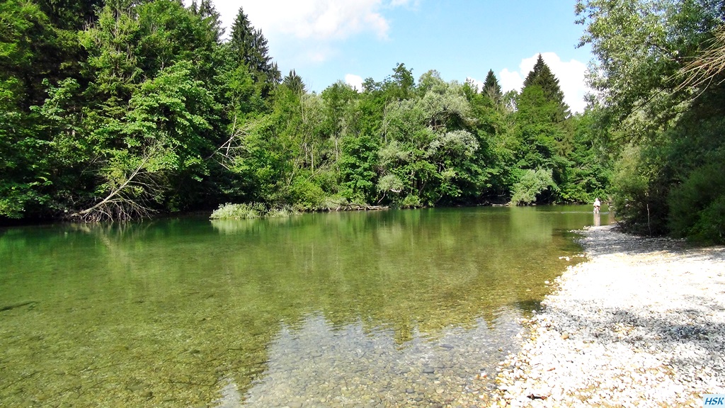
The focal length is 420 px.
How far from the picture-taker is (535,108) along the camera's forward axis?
59.8 m

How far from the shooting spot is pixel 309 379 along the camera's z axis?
505cm

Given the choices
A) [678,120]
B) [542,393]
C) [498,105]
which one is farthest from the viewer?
[498,105]

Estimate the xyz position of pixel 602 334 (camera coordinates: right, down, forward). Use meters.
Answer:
(3.28, 1.79, 5.77)

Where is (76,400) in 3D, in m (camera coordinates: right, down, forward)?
(-3.12, 2.15, 4.60)

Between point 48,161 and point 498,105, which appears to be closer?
point 48,161

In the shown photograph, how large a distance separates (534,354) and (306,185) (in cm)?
3485

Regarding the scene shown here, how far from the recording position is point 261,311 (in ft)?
25.9

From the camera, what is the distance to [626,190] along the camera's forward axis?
1648cm

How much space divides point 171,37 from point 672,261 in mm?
36814

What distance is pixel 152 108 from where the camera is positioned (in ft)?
94.0

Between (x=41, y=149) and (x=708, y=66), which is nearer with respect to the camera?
(x=708, y=66)

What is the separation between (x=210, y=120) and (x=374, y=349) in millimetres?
32990

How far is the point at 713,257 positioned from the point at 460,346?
25.6 feet

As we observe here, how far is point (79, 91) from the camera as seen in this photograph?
96.5 feet

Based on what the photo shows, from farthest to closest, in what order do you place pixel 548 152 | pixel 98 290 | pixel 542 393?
pixel 548 152 > pixel 98 290 > pixel 542 393

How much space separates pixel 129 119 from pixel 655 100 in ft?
95.2

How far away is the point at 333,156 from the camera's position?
1816 inches

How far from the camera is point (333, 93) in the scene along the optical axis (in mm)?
47125

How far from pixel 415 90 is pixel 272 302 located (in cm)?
4737

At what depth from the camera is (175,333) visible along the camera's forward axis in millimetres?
6664

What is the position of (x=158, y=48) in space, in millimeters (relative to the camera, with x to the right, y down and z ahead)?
(-15361, -11728, 31781)

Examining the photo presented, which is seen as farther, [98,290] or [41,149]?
[41,149]
